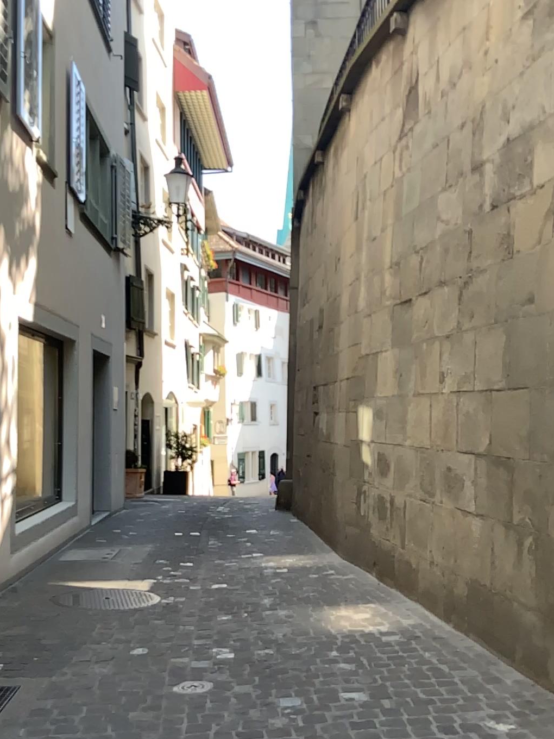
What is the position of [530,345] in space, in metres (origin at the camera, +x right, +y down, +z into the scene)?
(1.23, -0.12, 4.21)

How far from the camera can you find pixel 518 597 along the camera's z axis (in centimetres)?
422

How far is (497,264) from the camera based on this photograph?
4.67 metres

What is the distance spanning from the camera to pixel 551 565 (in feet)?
12.8

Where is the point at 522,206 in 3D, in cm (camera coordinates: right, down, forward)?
(124, -82, 437)

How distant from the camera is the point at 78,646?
15.4ft

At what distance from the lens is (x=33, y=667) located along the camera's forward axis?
434cm

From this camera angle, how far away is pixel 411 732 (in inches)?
132

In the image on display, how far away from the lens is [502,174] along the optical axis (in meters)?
4.66

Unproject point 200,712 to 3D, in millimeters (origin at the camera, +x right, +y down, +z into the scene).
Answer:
(-325, 1459, 3670)

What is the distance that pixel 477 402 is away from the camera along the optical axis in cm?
484

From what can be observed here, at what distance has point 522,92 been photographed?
14.6 feet
